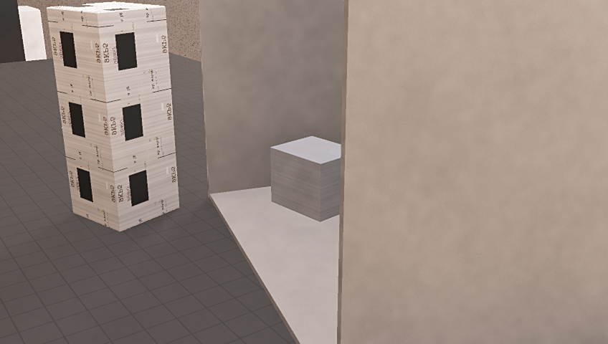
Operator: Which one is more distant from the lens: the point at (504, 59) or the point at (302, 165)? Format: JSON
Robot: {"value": "point at (302, 165)"}
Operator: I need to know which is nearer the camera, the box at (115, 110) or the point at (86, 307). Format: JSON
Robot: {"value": "point at (86, 307)"}
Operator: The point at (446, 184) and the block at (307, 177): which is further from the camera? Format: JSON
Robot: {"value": "block at (307, 177)"}
